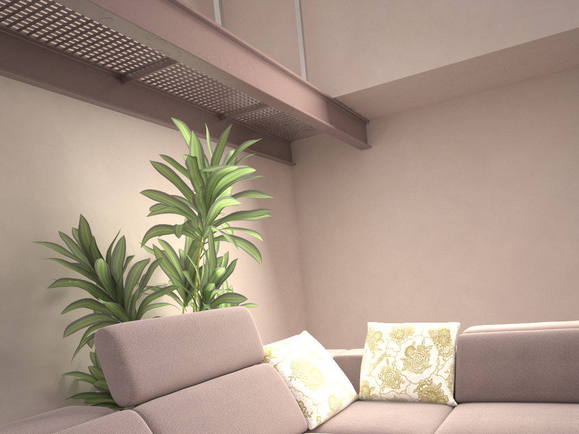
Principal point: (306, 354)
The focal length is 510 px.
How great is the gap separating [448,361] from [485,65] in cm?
199

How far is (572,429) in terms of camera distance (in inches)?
73.2

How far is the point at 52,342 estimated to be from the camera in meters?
2.39

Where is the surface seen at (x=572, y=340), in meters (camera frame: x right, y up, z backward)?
(1.17, 0.06, -2.26)

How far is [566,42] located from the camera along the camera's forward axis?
2.96 m

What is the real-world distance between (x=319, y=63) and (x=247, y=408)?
269 cm

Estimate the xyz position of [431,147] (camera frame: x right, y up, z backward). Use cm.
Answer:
(94, 156, -388)

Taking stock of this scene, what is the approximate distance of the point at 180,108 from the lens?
318 centimetres

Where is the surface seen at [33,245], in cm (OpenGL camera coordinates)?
(-124, 49, -232)

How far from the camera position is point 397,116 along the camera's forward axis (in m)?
3.95

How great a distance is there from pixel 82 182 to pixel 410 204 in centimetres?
244

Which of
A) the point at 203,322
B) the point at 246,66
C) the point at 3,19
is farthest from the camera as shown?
the point at 246,66

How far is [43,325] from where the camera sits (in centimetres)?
235

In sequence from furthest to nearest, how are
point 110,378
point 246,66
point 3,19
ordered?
point 246,66
point 3,19
point 110,378

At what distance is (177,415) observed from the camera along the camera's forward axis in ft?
5.41

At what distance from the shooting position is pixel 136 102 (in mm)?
2864

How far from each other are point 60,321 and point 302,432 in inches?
50.0

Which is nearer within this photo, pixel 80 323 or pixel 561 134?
pixel 80 323

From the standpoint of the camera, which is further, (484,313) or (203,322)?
(484,313)

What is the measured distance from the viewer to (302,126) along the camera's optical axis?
3.98 m

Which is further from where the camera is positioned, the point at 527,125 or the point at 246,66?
the point at 527,125

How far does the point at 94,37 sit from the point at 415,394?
2232mm

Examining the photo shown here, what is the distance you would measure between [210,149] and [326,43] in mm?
1538
